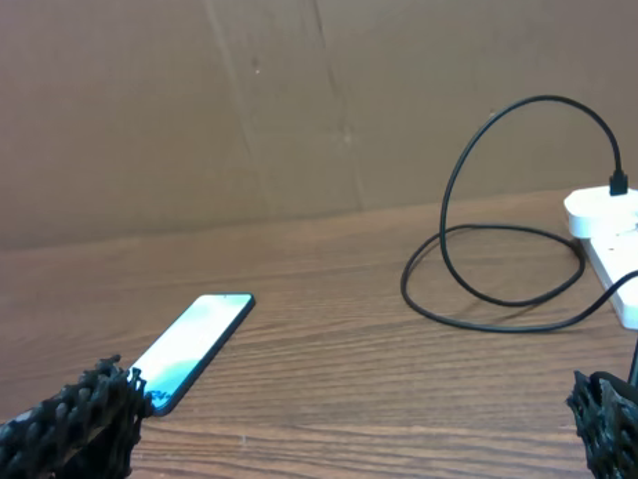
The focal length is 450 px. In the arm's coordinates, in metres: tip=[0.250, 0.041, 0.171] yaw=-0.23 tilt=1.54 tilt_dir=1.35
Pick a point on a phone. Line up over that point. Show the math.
Phone: pixel (171, 363)
Where the gripper would land: below the image
Error right in the image ≈ -0.220 m
Error up in the image ≈ 0.238 m
Image right, in the arm's axes = (cos(yaw), sin(yaw)) = (cos(-0.23), sin(-0.23)) = (0.974, -0.228)
Image up, in the arm's axes = (-sin(yaw), cos(yaw)) = (0.228, 0.974)
Move = error right * image right + error up * image up = -0.220 * (0.974, -0.228) + 0.238 * (0.228, 0.974) = (-0.160, 0.282) m
Target = tip + move = (0.250, 0.041) + (-0.160, 0.282) = (0.090, 0.323) m
Distance to move = sqrt((-0.160)^2 + 0.282^2) = 0.324 m
Lined up to begin with (within 0.02 m)? 0.324 >= 0.02, so no
